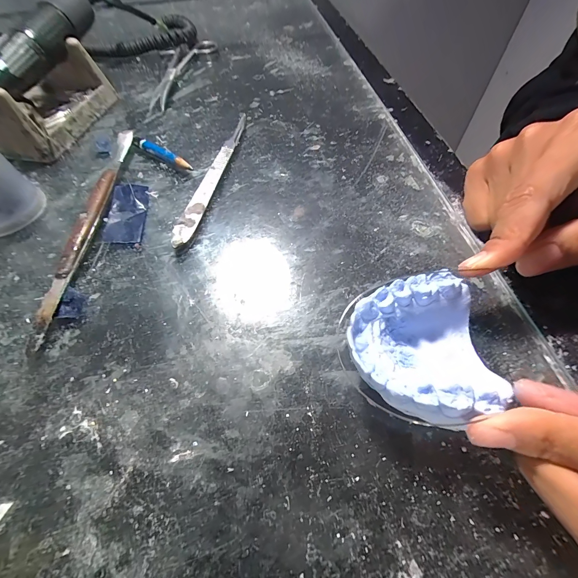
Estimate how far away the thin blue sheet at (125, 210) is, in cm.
18.1
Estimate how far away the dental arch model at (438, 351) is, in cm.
11.6
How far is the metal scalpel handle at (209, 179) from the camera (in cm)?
20.1
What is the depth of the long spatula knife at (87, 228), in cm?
17.6
